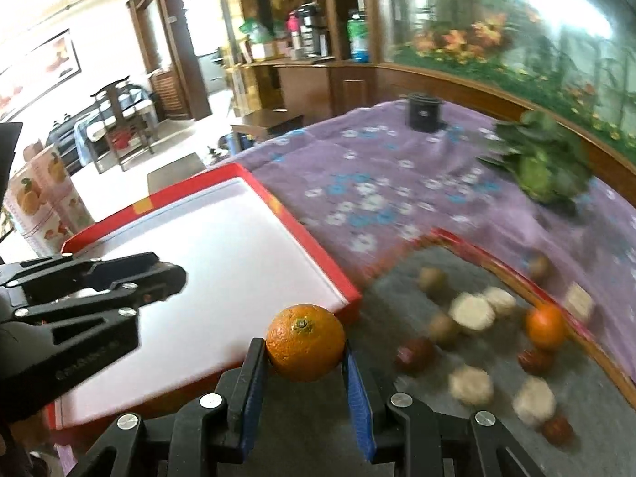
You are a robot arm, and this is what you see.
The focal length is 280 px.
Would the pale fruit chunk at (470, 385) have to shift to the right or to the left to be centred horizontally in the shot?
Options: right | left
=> left
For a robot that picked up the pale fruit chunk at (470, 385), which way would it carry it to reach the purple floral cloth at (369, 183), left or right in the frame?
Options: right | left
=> left
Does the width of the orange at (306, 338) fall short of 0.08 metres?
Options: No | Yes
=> Yes
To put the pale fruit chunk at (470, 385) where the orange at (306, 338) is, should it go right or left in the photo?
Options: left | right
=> left
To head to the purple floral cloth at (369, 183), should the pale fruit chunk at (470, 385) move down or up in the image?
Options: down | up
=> up
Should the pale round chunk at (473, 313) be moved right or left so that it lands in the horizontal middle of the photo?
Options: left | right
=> left
